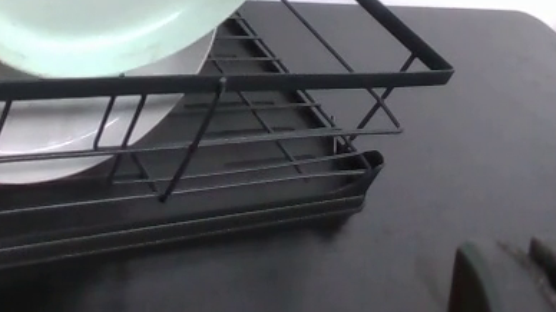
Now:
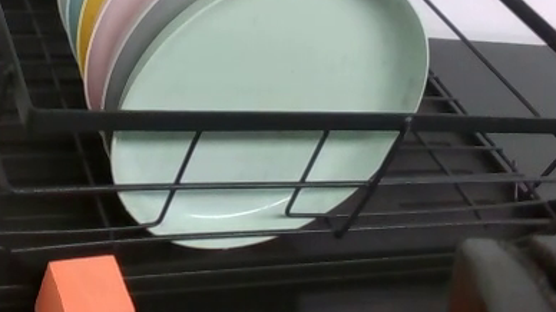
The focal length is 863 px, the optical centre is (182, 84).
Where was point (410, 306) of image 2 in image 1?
[234, 263]
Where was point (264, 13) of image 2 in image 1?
out of view
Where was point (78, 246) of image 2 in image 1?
out of view
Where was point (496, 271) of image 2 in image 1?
on the gripper
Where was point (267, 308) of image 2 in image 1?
[91, 277]
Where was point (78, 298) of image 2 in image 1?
out of view
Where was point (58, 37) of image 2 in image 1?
out of view
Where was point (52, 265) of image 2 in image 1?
out of view
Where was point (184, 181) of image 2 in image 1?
out of view
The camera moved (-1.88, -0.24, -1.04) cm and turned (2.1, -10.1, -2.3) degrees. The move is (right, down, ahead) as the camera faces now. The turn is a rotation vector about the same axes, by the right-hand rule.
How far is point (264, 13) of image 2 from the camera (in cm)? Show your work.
Same point in image 1: out of view, so can't triangulate
Estimated depth ≈ 47.3 cm
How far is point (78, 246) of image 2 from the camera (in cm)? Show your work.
Same point in image 1: out of view, so can't triangulate
Estimated depth ≈ 45.7 cm
